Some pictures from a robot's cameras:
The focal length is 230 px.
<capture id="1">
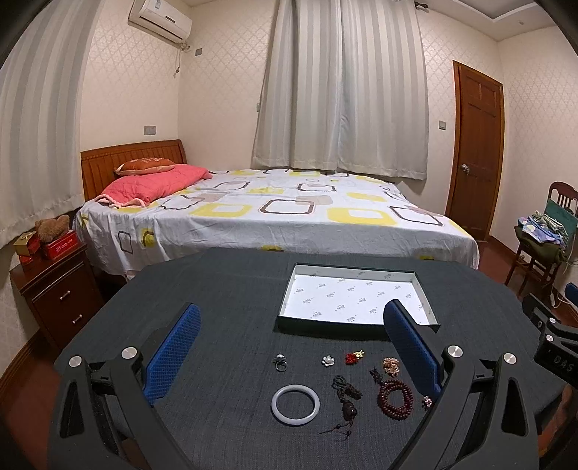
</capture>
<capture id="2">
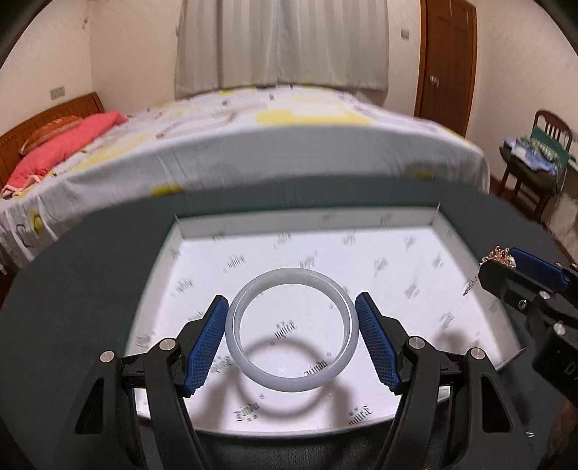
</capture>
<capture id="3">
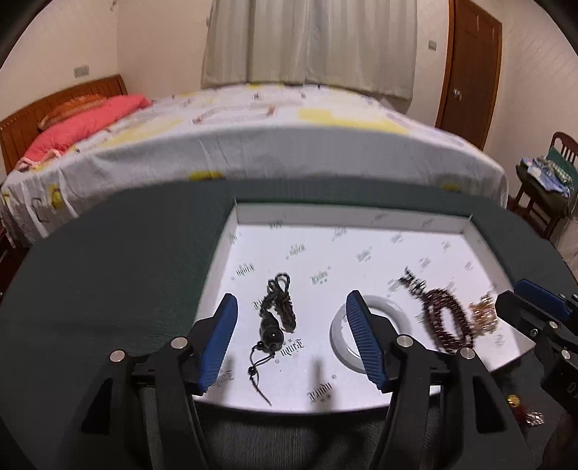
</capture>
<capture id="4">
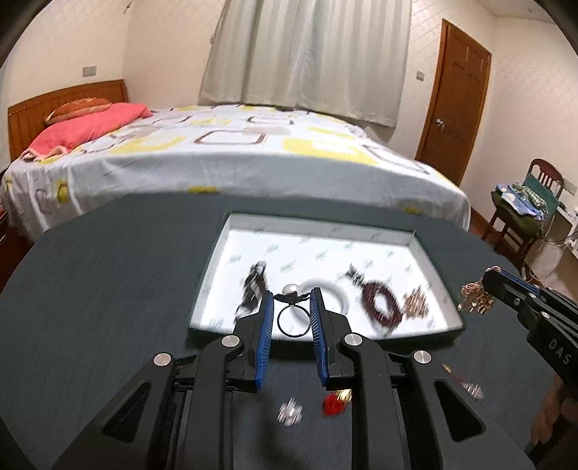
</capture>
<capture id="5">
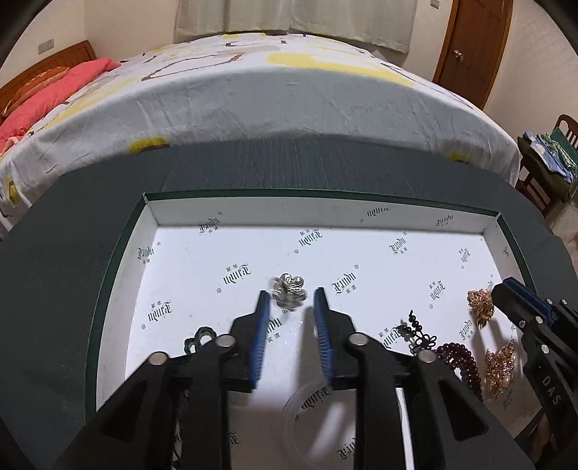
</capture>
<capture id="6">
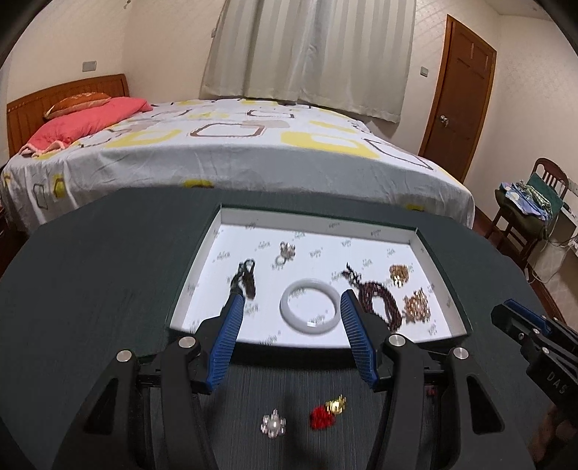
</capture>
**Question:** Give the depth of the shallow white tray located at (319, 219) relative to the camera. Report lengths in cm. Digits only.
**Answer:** 34.0

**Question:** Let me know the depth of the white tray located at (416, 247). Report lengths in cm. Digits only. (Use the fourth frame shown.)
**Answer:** 35.7

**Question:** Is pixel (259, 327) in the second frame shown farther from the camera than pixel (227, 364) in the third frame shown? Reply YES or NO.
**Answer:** YES

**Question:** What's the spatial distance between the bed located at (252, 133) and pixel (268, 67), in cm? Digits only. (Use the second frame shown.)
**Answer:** 136.2

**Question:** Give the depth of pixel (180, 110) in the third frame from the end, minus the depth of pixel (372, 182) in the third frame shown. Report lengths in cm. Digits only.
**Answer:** 99.4

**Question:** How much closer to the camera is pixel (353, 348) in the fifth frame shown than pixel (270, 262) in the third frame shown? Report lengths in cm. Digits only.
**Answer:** 15.6

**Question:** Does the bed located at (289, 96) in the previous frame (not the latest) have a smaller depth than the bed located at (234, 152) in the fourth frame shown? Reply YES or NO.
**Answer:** YES

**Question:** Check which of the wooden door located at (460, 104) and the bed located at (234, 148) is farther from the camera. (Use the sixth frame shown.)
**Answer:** wooden door

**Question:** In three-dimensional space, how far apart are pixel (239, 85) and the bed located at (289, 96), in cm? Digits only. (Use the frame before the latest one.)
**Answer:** 7.4

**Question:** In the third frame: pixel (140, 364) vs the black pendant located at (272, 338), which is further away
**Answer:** black pendant located at (272, 338)

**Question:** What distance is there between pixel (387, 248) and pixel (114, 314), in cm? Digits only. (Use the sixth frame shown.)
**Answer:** 39.7

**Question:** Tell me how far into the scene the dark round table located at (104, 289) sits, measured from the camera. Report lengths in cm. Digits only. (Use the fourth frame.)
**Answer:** 22.7

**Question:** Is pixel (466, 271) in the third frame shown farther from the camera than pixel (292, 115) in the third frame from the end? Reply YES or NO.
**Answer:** NO

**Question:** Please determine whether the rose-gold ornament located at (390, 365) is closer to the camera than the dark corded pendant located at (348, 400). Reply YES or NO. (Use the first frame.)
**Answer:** NO

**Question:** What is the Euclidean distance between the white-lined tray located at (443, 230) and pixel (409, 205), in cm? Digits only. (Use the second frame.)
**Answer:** 5.6

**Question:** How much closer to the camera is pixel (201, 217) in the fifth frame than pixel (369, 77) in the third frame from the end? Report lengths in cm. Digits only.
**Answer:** 128.9

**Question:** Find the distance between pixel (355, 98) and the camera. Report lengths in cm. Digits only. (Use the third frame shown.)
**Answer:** 100.1

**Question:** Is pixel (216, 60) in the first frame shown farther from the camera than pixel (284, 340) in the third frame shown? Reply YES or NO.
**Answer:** YES

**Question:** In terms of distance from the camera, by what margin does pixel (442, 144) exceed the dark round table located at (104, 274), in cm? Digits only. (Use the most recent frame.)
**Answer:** 155.8

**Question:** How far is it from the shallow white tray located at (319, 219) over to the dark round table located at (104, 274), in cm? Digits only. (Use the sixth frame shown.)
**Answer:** 32.6

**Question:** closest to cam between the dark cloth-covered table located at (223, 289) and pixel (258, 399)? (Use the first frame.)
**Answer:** pixel (258, 399)

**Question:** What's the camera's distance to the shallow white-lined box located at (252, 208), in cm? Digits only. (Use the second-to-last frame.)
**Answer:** 15.7

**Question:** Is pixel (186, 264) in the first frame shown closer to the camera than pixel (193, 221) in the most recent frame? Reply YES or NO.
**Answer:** NO

